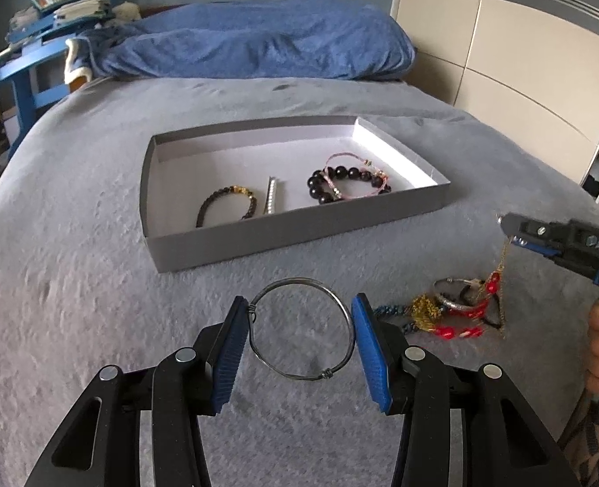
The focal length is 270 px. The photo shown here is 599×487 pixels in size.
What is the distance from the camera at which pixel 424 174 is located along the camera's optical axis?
11.37 inches

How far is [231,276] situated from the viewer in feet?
0.610

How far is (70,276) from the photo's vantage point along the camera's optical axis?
161 millimetres

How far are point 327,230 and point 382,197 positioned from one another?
0.179 feet

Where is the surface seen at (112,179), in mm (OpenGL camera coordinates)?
(-223, 74, -263)

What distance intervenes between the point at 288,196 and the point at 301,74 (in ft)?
2.696

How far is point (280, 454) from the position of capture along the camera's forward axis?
106 millimetres

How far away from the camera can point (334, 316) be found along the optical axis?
0.172m

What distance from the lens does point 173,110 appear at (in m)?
0.450

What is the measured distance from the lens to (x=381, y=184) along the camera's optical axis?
28.3cm

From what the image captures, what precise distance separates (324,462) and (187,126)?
0.459 meters

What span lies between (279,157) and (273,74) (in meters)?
0.722

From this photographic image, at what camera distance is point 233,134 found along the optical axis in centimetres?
31.4

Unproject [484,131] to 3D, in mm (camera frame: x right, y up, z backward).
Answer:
(534, 321, -603)

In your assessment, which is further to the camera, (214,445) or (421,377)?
(214,445)

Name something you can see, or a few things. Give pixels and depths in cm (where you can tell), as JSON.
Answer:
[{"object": "rumpled blue blanket", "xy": [258, 39], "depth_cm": 77.9}, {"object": "bed", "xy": [81, 209], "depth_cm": 21.9}, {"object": "thin wire bangle", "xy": [302, 329]}, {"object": "silver bar", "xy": [272, 196], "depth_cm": 25.3}, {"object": "dark beaded bracelet", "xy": [225, 207]}]

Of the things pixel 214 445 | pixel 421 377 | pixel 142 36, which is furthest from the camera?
pixel 142 36

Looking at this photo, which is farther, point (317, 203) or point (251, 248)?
point (317, 203)
